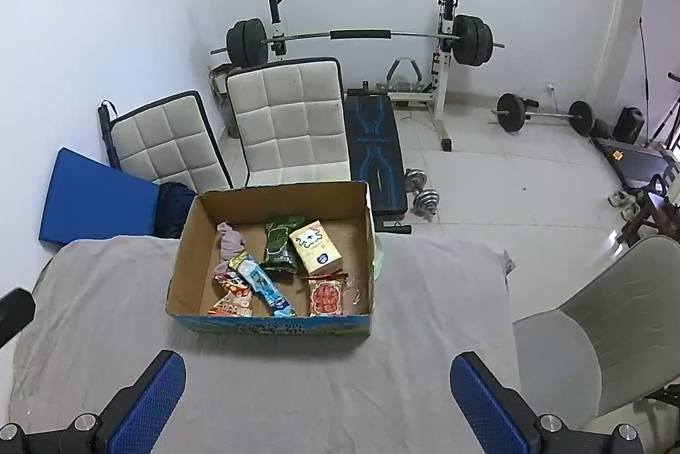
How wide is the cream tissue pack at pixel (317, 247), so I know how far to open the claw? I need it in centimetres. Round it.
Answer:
6 centimetres
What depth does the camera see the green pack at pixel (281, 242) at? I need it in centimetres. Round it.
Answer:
56 centimetres
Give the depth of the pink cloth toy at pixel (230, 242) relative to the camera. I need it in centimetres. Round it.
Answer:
58 centimetres
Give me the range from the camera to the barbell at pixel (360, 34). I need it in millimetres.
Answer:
1356 millimetres
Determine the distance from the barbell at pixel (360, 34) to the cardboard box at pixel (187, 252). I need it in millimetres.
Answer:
1500 millimetres
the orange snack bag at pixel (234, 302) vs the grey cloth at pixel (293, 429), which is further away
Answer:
the orange snack bag
